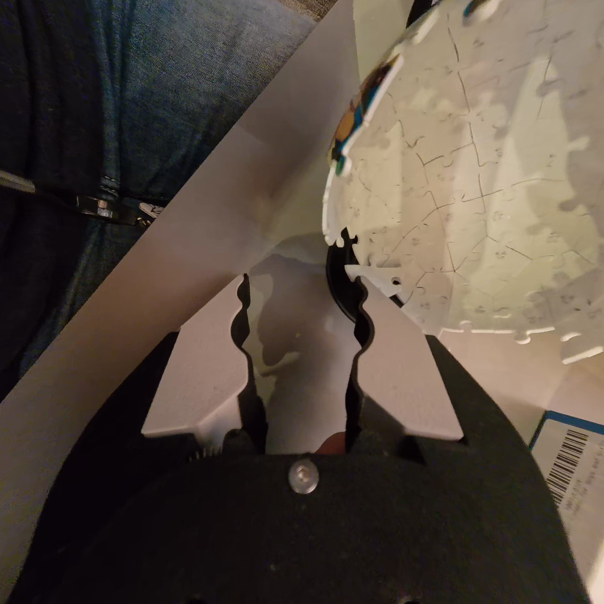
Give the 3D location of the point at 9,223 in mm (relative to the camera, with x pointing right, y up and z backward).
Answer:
(-142, 38, -123)

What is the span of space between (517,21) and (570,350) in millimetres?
117

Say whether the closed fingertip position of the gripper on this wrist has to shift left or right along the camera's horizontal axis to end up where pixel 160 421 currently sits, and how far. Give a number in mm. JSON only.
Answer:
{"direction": "left", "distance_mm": 36}

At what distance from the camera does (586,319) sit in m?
0.103

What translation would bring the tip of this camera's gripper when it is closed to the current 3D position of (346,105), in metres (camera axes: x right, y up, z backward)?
(0.032, 0.126, -0.029)

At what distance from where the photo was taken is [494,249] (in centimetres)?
14.4

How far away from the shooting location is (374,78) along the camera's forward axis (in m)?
0.068

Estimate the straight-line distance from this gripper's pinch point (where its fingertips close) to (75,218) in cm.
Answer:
14.7

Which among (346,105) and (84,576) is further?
(346,105)

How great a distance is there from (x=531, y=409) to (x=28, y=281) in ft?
1.022

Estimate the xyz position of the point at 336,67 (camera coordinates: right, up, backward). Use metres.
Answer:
(0.025, 0.171, -0.184)

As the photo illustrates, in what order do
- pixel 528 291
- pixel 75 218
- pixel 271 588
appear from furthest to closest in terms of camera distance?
pixel 75 218
pixel 528 291
pixel 271 588

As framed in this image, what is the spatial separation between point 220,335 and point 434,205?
0.138 meters

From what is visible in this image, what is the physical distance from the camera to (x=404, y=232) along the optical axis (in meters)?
0.159

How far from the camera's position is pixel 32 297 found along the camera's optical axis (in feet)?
0.452

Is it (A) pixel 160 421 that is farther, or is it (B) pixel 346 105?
(B) pixel 346 105

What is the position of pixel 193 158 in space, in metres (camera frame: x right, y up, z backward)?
(-0.093, 0.124, -0.218)

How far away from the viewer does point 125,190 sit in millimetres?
224

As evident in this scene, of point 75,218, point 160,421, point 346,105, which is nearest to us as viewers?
point 160,421

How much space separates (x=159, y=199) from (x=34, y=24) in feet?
0.382

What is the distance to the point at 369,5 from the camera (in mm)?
84

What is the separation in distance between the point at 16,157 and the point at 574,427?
0.332 metres

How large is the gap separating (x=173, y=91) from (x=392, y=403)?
10.04 inches

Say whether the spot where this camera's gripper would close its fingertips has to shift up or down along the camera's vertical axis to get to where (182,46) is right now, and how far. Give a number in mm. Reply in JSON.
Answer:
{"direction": "up", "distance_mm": 173}

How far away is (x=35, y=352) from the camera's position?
0.151 metres

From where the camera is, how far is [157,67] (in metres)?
0.183

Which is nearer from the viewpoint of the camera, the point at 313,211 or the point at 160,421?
the point at 160,421
